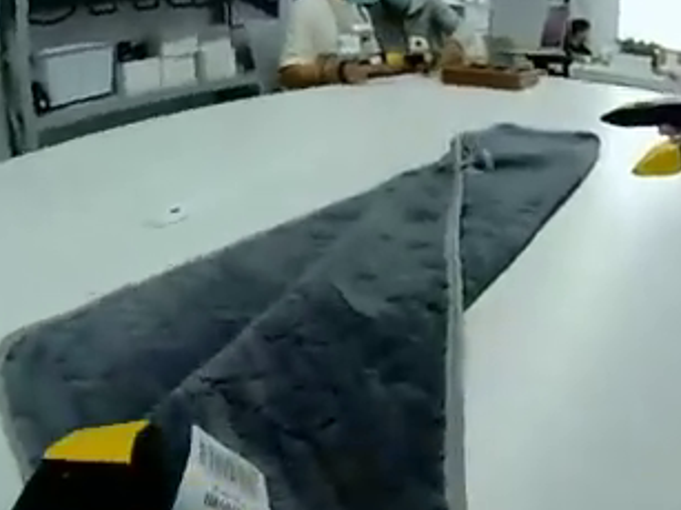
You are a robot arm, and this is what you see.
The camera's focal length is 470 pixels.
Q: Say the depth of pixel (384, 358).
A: 22.0 centimetres.
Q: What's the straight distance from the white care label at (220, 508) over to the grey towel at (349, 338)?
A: 12.0 centimetres.
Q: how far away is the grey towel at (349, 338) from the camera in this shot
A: 22.9 centimetres.
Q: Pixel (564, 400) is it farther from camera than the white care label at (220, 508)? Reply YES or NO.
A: YES.
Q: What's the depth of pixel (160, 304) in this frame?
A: 27.5 centimetres.
